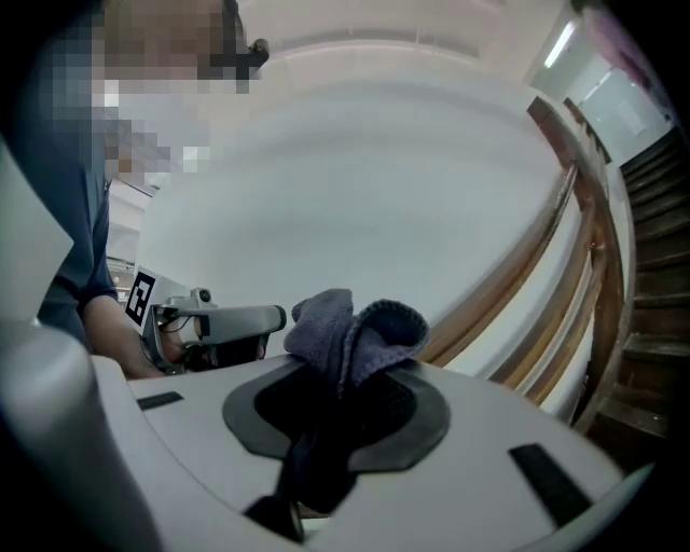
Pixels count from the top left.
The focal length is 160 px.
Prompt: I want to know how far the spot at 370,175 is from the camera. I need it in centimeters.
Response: 38.4 centimeters from the camera.

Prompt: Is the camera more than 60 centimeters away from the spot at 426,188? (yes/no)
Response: no

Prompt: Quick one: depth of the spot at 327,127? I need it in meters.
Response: 0.415 meters from the camera.

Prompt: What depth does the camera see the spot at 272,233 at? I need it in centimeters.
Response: It's about 39.1 centimeters away.

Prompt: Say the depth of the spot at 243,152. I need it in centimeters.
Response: The spot at 243,152 sits about 44.0 centimeters away.

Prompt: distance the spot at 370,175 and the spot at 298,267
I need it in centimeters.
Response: Just about 30.0 centimeters.

